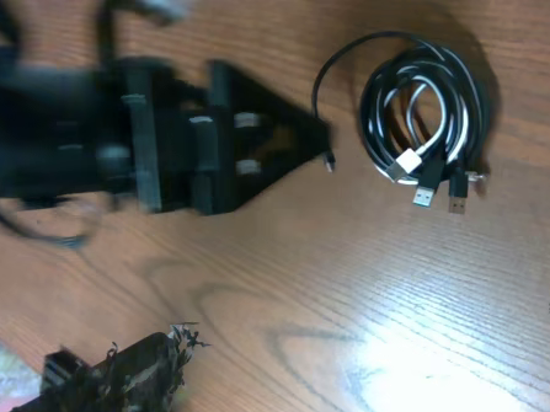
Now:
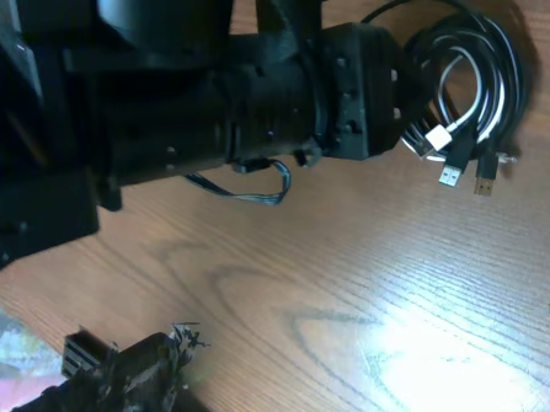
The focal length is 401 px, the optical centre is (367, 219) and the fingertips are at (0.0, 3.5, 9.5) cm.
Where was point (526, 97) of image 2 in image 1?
[489, 119]
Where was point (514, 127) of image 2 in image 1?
[482, 147]
